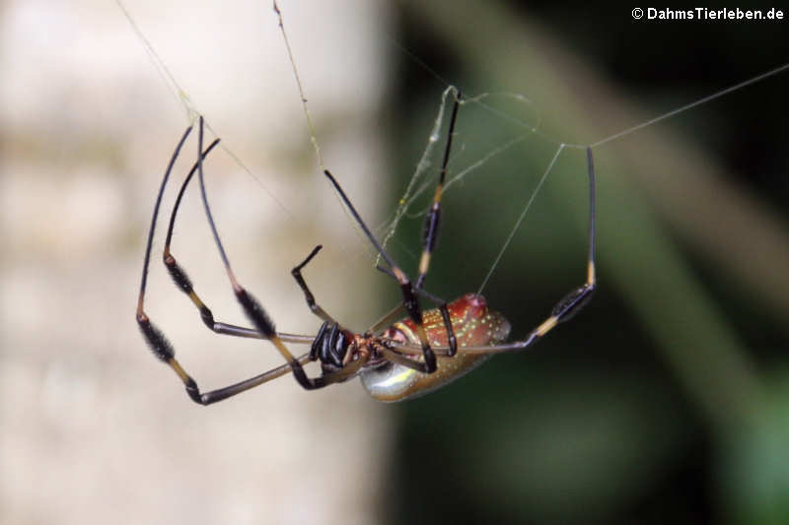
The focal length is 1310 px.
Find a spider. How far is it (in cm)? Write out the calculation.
Location: (385, 343)
Endpoints: (140, 303), (566, 319)
Apparent size = √((566 − 140)² + (319 − 303)²) = 426 px
Real size ≈ 7.5 cm
Depth = focal length × real size ÷ apparent size = 1310 × 7.5 ÷ 426 = 23.1 cm
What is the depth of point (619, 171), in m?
0.291
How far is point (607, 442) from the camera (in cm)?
30.7
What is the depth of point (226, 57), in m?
0.275
